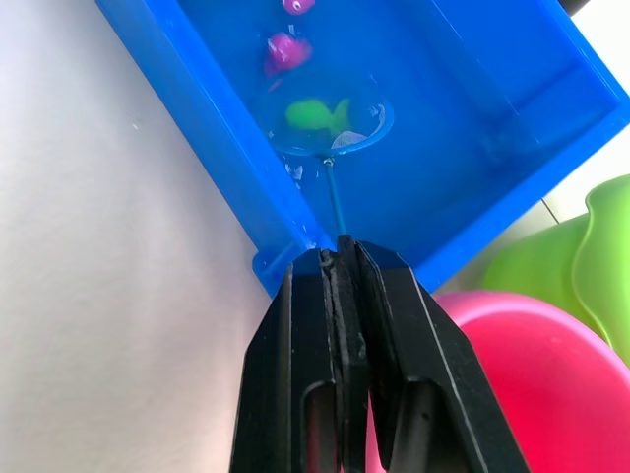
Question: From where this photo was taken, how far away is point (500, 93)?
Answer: ~24.6 cm

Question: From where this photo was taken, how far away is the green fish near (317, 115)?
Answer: ~20.6 cm

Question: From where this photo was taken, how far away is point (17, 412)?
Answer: ~14.8 cm

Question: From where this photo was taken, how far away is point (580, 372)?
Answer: ~14.7 cm

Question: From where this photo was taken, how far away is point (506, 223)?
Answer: ~15.7 cm

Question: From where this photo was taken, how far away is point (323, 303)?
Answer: ~6.8 cm

